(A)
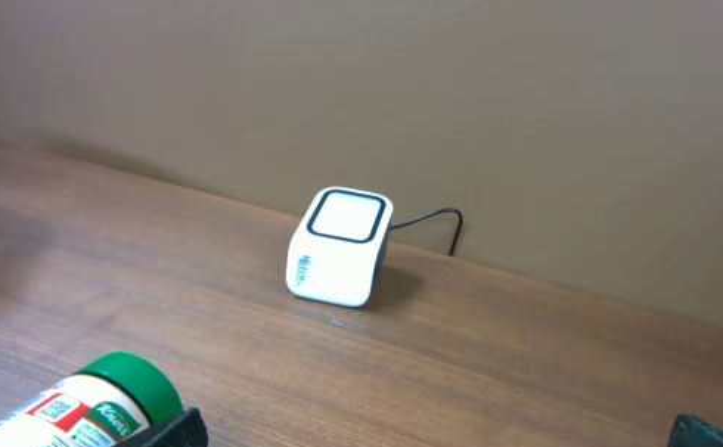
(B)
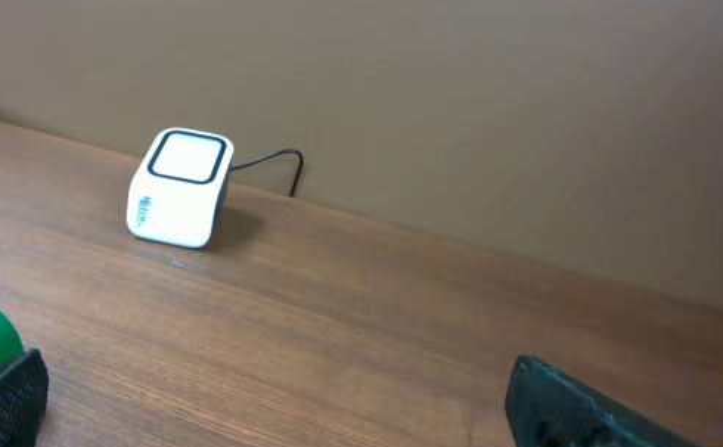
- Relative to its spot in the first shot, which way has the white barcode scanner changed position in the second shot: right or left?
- Left.
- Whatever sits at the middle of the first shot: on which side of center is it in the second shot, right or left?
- Left.
